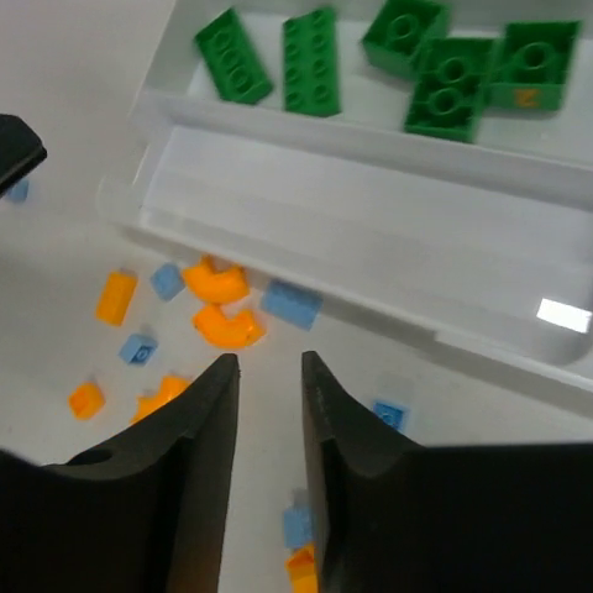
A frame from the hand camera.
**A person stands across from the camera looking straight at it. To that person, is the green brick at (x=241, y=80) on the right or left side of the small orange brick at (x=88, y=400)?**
left

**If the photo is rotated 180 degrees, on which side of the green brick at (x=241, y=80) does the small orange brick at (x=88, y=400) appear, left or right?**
right

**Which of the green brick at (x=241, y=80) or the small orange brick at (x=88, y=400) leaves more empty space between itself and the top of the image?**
the small orange brick

